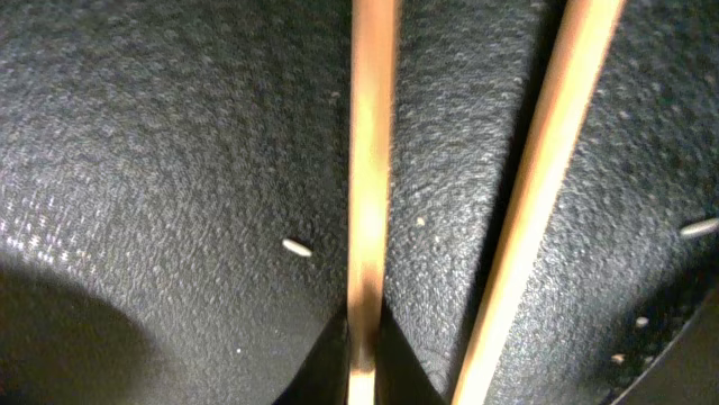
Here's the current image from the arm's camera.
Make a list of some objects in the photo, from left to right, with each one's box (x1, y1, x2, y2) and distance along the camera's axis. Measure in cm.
- white rice grain: [282, 238, 312, 258]; 8.6 cm
- white rice grain: [680, 218, 719, 238]; 8.3 cm

